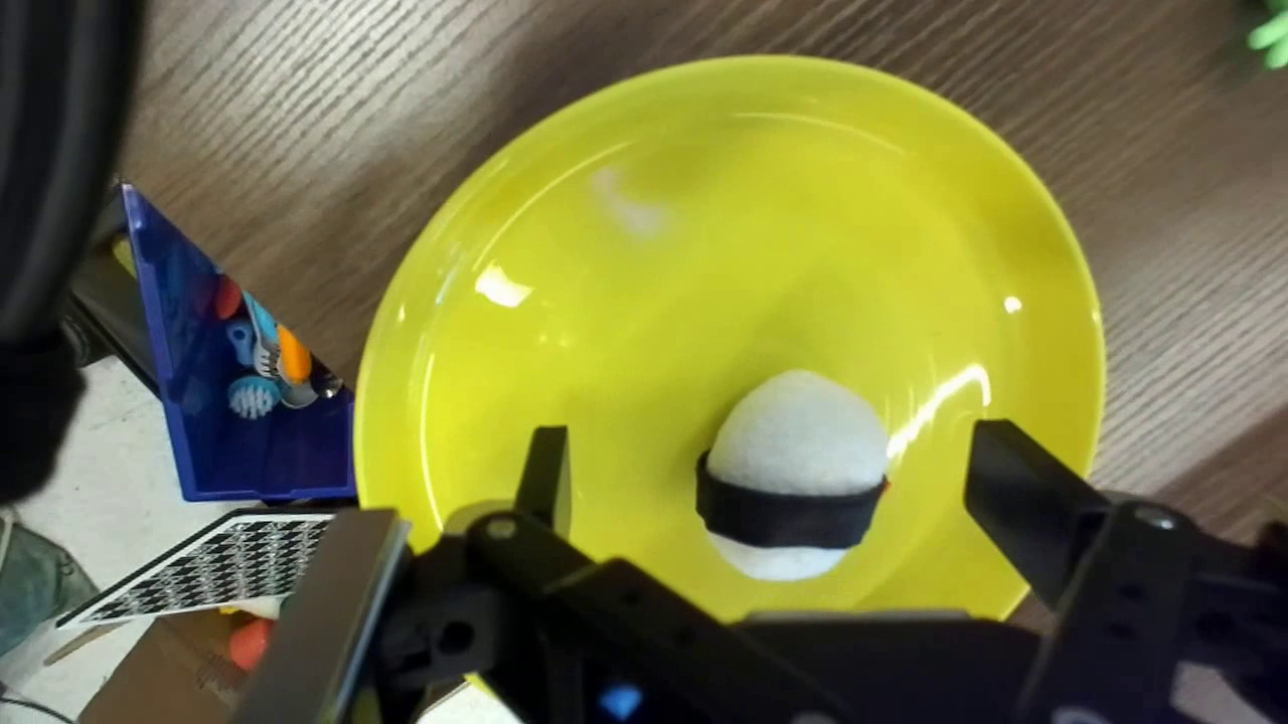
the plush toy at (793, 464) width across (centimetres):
4.1
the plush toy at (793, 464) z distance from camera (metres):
0.165
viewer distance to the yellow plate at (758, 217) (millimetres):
177
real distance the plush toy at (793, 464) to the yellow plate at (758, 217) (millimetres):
59
